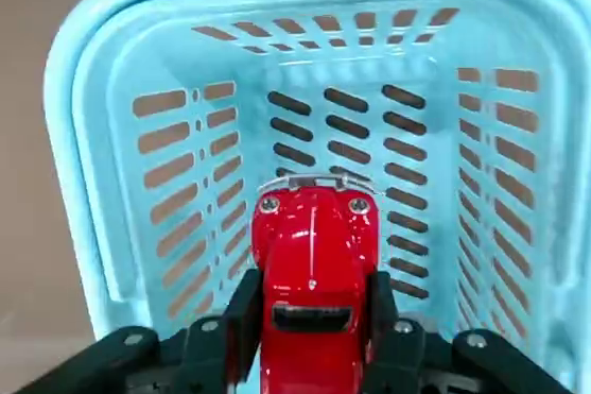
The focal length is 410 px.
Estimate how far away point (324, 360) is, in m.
0.127
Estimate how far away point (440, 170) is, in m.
0.345
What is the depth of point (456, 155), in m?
0.328
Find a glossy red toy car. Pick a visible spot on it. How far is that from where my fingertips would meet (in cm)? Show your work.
Where the fingertips would meet: at (319, 291), depth ~ 15.6 cm
Glossy red toy car: at (314, 232), depth ~ 13.8 cm
Forward = object depth - fingertip depth = 13.8 - 15.6 = -1.8 cm
Right of the fingertips ~ -0.1 cm
Down from the fingertips ~ -2.6 cm
Distance = sqrt(forward**2 + right**2 + down**2) = sqrt((-1.8)**2 + (-0.1)**2 + (-2.6)**2) = 3.2 cm
